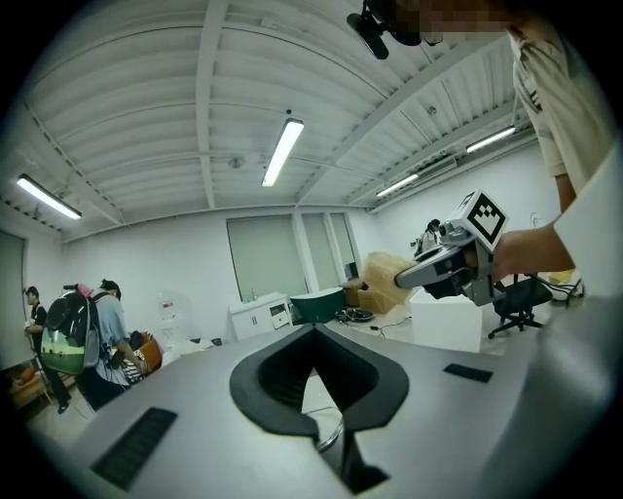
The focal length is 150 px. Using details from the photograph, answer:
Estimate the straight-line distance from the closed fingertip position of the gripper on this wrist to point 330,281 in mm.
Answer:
3969

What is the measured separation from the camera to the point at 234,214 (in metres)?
3.00

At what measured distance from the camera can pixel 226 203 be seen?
8.903 ft

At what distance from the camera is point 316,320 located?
112.60 inches

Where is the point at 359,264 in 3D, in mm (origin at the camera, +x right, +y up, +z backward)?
(1522, -421, -4549)

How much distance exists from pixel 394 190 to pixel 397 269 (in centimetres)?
544.0

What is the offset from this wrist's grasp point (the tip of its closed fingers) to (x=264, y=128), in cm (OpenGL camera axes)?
(-60.0, 158.9, -135.7)

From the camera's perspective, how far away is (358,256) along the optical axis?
4.53 meters

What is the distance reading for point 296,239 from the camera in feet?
12.29

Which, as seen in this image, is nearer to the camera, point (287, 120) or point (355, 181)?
point (287, 120)

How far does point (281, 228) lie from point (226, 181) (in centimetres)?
169.5

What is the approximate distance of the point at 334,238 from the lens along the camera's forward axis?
4.18 metres

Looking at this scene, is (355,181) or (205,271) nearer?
(205,271)

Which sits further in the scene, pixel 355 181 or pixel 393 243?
pixel 393 243

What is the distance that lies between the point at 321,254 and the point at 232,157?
121.15 inches

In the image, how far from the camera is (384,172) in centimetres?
327.9

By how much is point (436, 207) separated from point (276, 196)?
4.66 m

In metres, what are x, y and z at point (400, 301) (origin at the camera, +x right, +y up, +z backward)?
(0.148, -0.084, -0.217)

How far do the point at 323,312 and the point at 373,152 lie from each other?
333.3 centimetres

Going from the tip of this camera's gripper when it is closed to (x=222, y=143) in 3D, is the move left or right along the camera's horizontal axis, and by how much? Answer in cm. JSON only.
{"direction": "left", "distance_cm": 116.3}

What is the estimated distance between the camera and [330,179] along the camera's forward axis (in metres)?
3.20

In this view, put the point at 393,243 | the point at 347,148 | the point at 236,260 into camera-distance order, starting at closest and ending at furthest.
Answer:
the point at 347,148, the point at 236,260, the point at 393,243

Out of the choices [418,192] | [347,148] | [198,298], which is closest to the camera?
[347,148]

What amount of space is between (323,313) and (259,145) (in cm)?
310.3

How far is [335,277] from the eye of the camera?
408.8cm

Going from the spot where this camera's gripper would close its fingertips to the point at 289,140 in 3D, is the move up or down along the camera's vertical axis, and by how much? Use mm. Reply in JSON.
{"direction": "up", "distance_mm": 1290}

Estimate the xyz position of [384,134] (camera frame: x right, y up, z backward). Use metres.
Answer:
(1.221, 1.977, -1.962)
